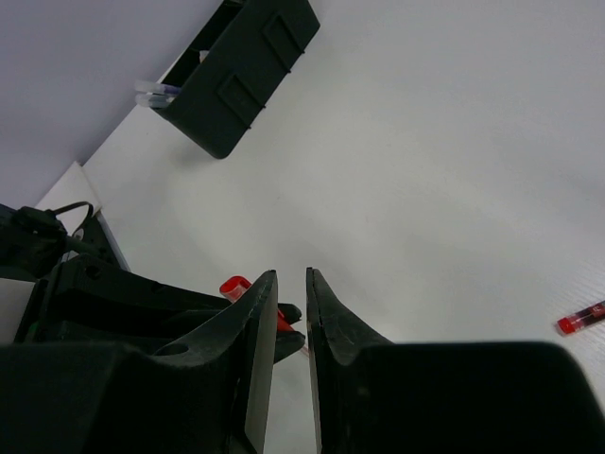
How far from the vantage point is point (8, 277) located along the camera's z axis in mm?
166

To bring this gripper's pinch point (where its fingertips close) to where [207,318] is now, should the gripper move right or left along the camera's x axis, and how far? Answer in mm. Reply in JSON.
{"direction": "left", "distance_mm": 47}

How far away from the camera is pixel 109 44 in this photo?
617 mm

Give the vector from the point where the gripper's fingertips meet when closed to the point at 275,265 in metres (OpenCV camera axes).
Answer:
(-0.022, 0.015, 0.211)

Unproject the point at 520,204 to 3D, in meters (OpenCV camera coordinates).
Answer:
(0.160, -0.019, 0.275)

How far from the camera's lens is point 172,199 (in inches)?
19.24

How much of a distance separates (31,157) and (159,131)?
0.821ft

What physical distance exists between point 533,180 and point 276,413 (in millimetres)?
267

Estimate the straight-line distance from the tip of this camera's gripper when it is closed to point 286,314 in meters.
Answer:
0.07

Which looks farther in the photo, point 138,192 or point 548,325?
point 138,192

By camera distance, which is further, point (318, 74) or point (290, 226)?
point (318, 74)

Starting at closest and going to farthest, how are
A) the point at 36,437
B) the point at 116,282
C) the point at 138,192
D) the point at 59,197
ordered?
the point at 36,437, the point at 116,282, the point at 138,192, the point at 59,197

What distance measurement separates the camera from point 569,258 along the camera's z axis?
0.24 meters

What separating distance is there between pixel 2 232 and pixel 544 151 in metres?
0.50

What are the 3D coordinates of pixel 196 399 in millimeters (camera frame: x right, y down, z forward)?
(-14, 22, 49)

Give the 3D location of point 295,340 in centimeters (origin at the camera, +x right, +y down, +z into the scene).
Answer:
(-0.5, 6.1, 20.6)

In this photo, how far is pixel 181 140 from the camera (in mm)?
539

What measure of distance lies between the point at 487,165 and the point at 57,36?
64.5cm

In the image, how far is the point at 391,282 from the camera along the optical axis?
0.30 meters

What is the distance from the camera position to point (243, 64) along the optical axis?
1.423 feet

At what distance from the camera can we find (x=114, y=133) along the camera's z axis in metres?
0.66

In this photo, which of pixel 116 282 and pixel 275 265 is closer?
pixel 116 282

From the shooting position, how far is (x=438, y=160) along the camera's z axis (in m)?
0.33

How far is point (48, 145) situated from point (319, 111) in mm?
510

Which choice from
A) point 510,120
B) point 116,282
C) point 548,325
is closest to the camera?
point 116,282

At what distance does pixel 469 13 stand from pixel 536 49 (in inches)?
3.62

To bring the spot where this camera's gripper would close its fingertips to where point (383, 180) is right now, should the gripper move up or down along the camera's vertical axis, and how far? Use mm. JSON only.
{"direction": "up", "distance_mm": 65}
